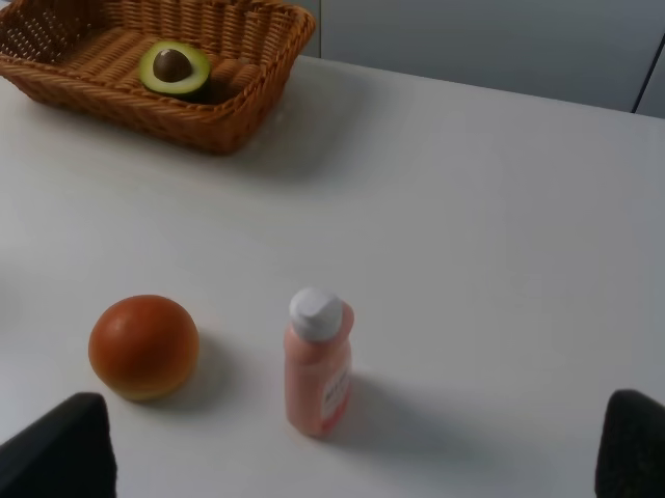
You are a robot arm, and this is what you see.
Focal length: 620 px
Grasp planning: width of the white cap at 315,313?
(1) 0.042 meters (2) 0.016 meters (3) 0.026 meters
(3) 0.026 meters
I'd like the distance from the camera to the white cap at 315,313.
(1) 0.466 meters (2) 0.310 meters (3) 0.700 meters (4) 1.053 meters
(2) 0.310 meters
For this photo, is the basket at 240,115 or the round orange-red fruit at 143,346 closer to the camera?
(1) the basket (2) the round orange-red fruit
(2) the round orange-red fruit
